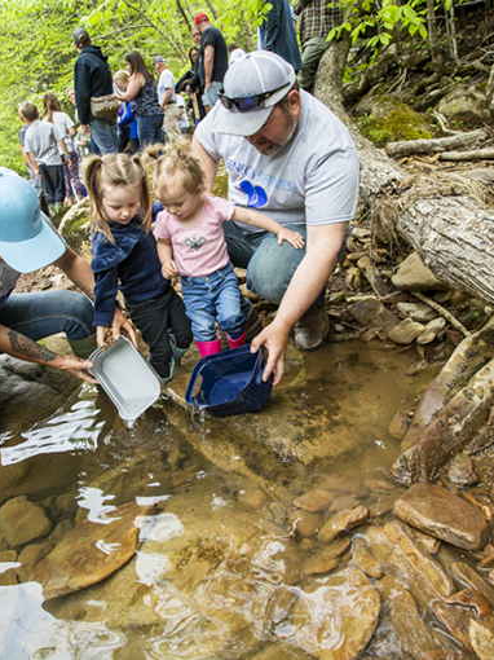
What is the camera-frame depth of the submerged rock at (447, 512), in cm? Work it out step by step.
Edge pixels: (400, 496), (488, 538)
Real size across the view ~ 32.3 cm
Size in pixels = sqrt((488 - 400)**2 + (538 - 496)**2) = 98 px
Focal length ~ 450 px
Depth = focal length * real size / size in pixels = 450 * 32.3 / 98 = 148.3 cm
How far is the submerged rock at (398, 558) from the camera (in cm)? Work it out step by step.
Edge pixels: (369, 526), (448, 596)
Real size across the view ~ 33.4 cm
Size in pixels = sqrt((448 - 369)**2 + (596 - 526)**2) = 106 px
Depth = focal length * real size / size in pixels = 450 * 33.4 / 106 = 141.8 cm
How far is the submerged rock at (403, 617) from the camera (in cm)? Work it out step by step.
Edge pixels: (383, 577), (421, 659)
Real size across the view ~ 25.7 cm
Size in pixels = sqrt((421 - 383)**2 + (659 - 577)**2) = 90 px
Depth = focal length * real size / size in pixels = 450 * 25.7 / 90 = 128.5 cm
